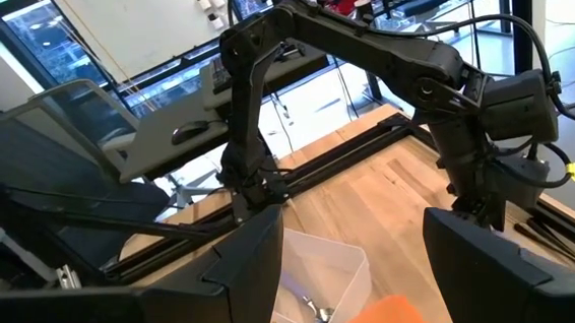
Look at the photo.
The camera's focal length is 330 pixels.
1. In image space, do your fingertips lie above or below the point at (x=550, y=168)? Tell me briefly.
The fingertips appear below the point at (x=550, y=168) in the photo.
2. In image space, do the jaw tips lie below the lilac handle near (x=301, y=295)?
No.
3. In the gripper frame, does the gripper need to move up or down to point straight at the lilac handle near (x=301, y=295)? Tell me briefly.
It's down.
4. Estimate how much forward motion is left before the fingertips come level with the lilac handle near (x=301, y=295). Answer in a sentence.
In the gripper's forward direction, the gap from the tips to the lilac handle near (x=301, y=295) measures 302 mm.
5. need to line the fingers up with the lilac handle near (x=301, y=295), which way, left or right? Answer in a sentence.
In this image, the lilac handle near (x=301, y=295) sits on the gripper's left.
